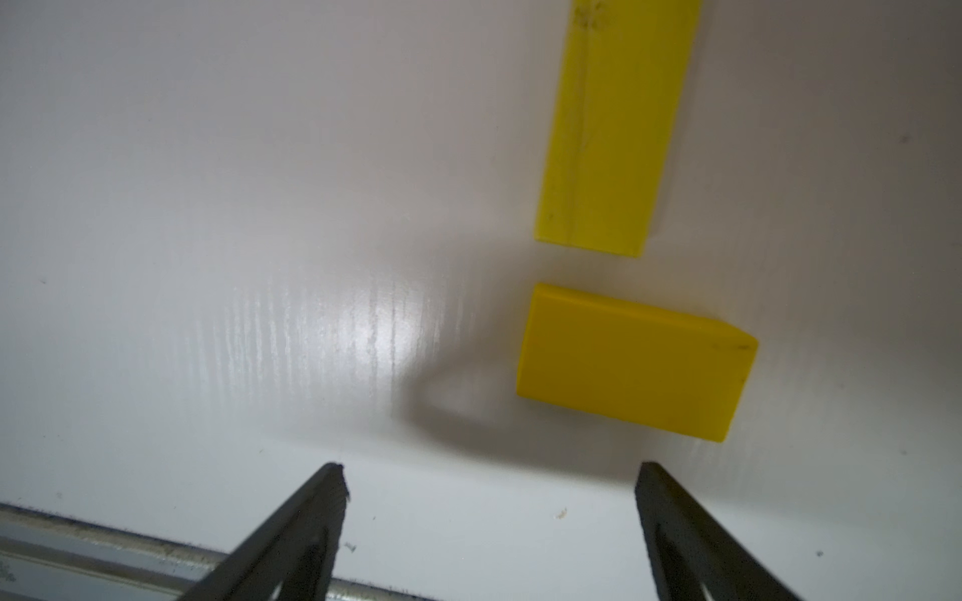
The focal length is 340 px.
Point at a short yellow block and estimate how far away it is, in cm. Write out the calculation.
Pixel: (633, 364)
Edges: (523, 337), (743, 387)
Apparent size = sqrt((743 - 523)^2 + (387 - 337)^2) = 226 px
Actual size: about 6.2 cm
Distance = focal length * actual size / apparent size = 340 * 6.2 / 226 = 9.3 cm
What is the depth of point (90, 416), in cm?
12.8
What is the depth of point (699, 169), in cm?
9.7
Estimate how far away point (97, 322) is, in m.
0.119
